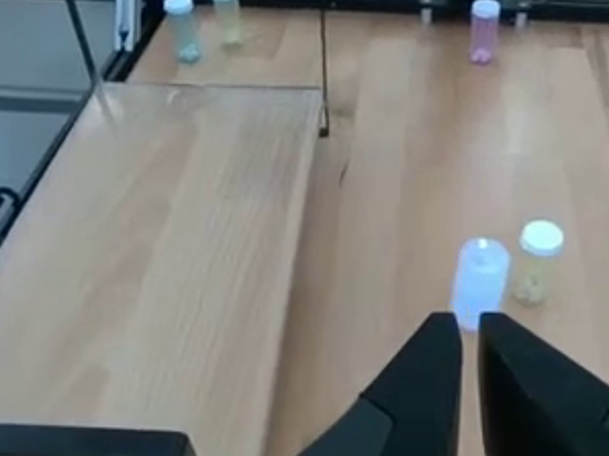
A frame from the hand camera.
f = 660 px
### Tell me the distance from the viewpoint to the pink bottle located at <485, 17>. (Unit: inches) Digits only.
26.1

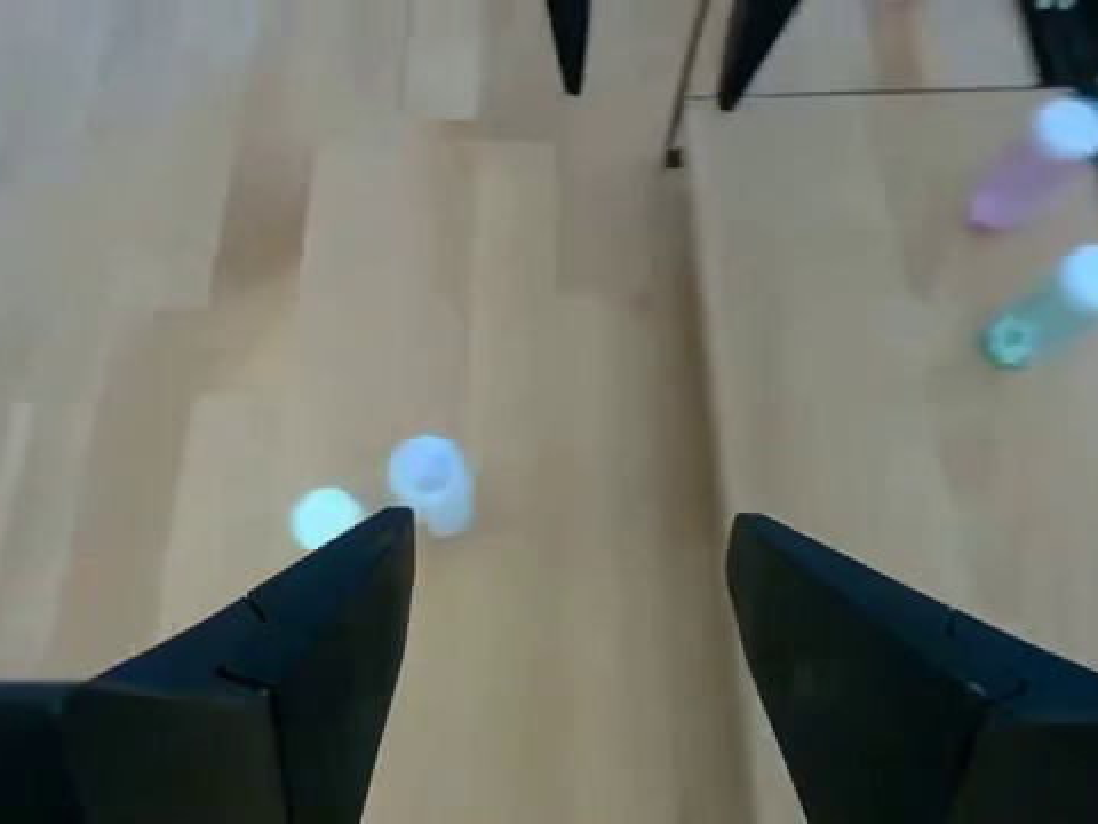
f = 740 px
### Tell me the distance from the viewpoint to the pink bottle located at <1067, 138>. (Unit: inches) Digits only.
11.5

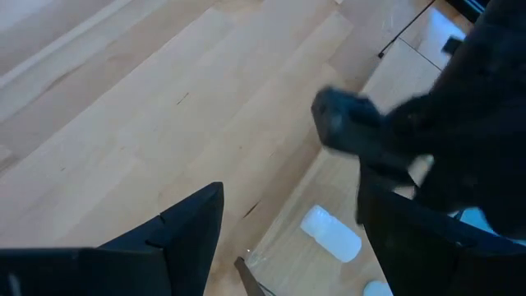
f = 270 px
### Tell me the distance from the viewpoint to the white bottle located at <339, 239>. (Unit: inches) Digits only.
11.1

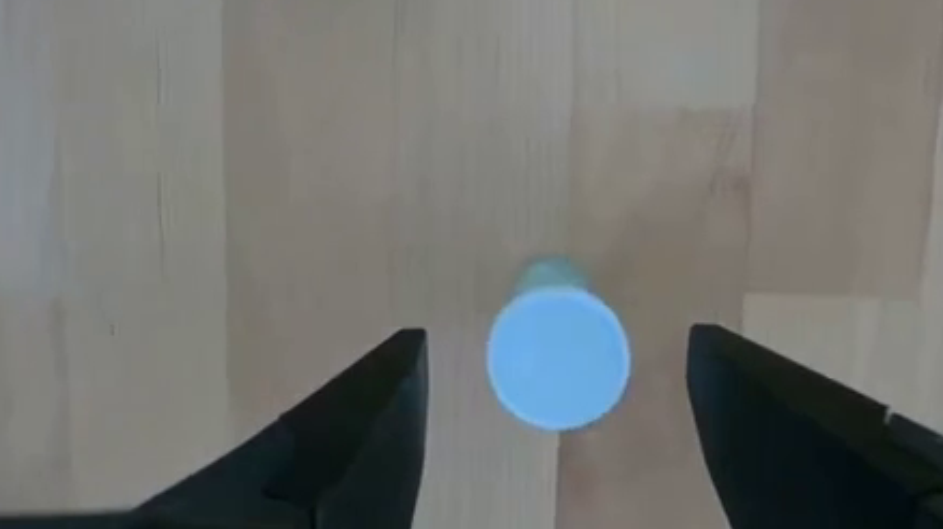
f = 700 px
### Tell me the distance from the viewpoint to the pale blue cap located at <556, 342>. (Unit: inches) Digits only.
4.9

